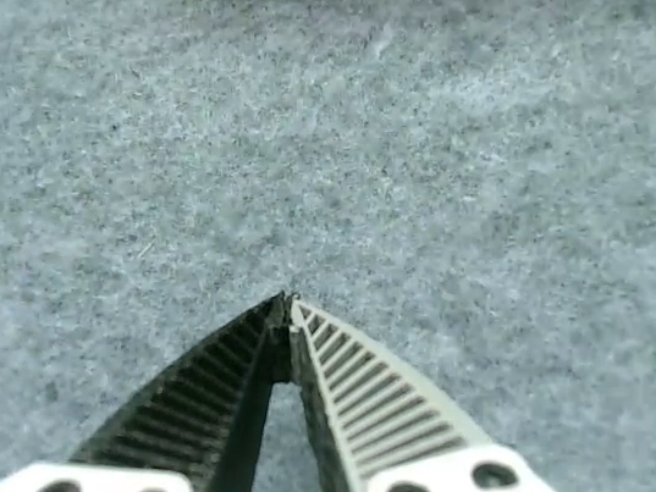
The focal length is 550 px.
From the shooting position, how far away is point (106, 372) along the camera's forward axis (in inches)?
5.56

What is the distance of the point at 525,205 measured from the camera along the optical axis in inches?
5.40

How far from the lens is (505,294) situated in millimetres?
136

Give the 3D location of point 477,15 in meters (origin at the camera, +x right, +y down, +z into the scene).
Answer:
(0.038, -0.060, 0.142)

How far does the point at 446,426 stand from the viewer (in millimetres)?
84

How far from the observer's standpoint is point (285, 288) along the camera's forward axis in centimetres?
14.0

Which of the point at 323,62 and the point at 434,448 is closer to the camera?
the point at 434,448

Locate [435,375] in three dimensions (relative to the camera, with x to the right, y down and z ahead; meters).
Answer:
(0.026, 0.032, 0.136)

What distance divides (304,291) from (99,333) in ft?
0.178

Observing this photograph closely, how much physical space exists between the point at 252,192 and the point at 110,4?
6.6cm

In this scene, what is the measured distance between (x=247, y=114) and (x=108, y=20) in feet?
0.157

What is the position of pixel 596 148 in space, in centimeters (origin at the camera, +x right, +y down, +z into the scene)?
(6.6, -2.4, 13.7)

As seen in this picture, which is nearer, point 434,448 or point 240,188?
point 434,448

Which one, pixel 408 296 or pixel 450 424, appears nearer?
pixel 450 424

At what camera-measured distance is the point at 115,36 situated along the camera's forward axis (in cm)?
14.8

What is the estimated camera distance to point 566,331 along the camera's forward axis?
13.4 cm

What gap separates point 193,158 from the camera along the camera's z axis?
144 mm

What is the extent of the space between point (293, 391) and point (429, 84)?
85mm

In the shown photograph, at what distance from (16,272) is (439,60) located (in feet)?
0.406

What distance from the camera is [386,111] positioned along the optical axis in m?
0.141

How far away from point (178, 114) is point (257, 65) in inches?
0.97
